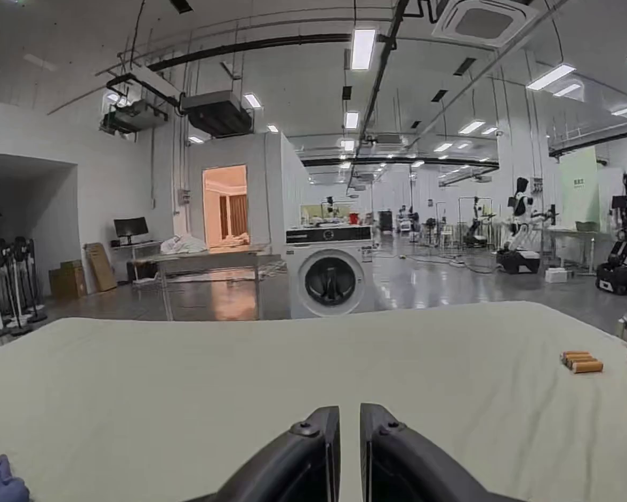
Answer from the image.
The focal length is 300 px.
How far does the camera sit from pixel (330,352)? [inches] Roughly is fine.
27 inches.

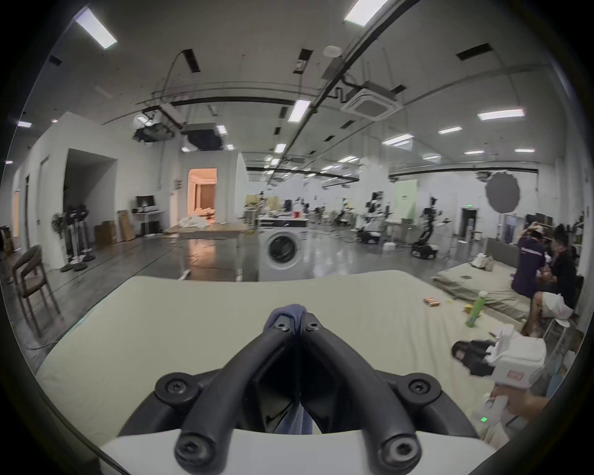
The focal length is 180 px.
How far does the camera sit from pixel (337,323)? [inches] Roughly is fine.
26 inches.

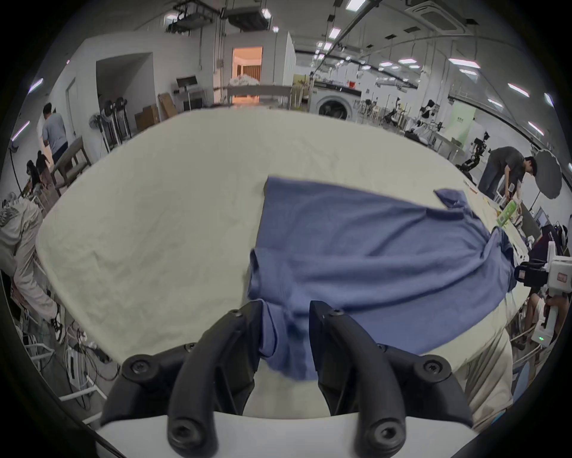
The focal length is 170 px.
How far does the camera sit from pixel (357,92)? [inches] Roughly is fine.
56 inches.

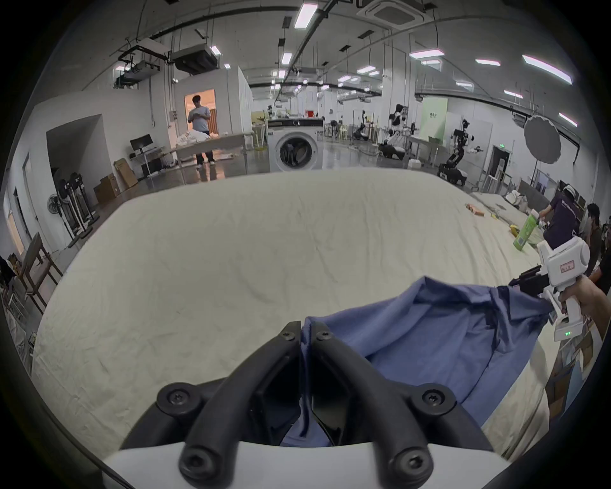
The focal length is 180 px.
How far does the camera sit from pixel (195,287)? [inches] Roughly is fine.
11 inches.

